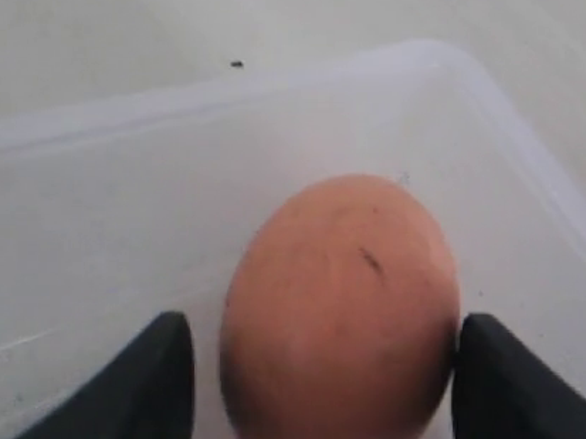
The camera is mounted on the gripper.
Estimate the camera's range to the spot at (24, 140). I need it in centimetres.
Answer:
17.1 centimeters
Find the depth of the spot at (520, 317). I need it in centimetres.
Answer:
17.7 centimeters
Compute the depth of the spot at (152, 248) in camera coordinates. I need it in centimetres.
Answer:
16.3 centimeters
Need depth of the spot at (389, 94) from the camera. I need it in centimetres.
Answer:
21.0 centimeters
